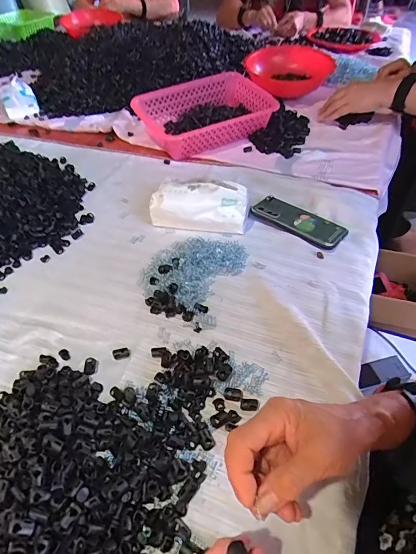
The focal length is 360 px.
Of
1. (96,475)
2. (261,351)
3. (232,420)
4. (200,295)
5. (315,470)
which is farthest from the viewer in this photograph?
(200,295)

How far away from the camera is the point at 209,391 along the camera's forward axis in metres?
0.418

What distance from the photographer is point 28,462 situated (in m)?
0.350

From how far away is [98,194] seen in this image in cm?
71.7

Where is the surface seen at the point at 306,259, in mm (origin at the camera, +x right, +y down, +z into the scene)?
(158, -29, 571)

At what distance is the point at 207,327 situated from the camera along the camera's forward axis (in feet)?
1.584

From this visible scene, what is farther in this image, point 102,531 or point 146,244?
point 146,244

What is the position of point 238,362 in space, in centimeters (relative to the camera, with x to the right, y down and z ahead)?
(3.8, 10.7, 44.5)

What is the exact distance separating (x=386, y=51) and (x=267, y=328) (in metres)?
1.645

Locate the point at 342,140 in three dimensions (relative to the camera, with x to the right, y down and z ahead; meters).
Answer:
(0.324, -0.329, 0.858)

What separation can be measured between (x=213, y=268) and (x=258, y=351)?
0.496 ft

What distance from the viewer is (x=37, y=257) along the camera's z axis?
590 millimetres

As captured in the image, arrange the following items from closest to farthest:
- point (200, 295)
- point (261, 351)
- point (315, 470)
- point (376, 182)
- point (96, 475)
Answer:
point (315, 470)
point (96, 475)
point (261, 351)
point (200, 295)
point (376, 182)

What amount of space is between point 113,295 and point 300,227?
323 mm

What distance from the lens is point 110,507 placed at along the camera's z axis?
0.329m

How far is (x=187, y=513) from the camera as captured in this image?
339 mm

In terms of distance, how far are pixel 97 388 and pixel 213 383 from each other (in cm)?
13.7

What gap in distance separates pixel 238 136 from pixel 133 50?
0.456 metres

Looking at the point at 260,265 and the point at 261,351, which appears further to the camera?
the point at 260,265

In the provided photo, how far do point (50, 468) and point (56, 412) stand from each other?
55mm

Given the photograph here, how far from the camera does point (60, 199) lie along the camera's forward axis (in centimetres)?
66.4

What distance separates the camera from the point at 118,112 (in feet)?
3.072

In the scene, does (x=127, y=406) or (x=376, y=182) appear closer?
(x=127, y=406)
